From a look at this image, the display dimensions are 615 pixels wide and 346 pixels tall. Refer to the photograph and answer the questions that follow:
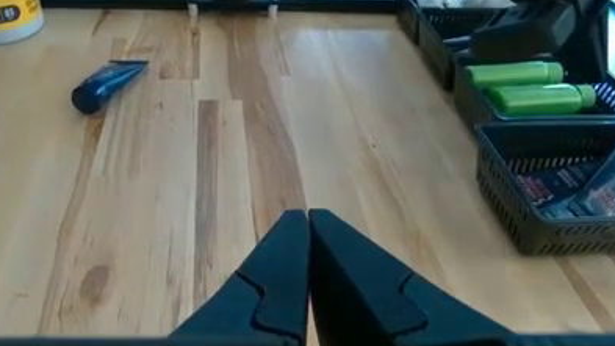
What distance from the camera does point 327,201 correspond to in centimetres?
41.8

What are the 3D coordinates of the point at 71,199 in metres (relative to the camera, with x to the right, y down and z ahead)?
(-0.185, 0.021, 0.386)

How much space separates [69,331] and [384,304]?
0.970 feet

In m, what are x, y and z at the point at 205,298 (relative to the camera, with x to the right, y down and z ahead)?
(-0.068, 0.082, 0.337)

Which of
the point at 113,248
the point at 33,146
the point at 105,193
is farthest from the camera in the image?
the point at 33,146

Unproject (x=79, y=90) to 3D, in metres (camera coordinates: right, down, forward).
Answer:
(-0.212, -0.077, 0.451)

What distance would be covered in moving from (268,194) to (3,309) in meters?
0.203

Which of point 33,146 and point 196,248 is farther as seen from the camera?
point 33,146

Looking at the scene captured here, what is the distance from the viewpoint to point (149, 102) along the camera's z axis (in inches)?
19.49

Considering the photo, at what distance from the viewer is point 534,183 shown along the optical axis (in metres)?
0.437

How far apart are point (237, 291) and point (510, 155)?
0.423 meters

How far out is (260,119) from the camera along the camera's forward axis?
49.3cm

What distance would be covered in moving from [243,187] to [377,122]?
0.163m

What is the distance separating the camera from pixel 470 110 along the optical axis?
50.3 centimetres

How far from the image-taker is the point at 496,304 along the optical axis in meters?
0.363

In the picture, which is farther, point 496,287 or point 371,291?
point 496,287

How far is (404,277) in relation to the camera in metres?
0.076

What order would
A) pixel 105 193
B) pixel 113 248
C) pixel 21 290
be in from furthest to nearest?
pixel 105 193 → pixel 113 248 → pixel 21 290

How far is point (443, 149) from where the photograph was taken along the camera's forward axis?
489 millimetres

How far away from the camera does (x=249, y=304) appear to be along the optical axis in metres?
0.066

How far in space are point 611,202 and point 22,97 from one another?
523 millimetres

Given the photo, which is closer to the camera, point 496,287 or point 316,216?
point 316,216

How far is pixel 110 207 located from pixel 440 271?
25.1cm
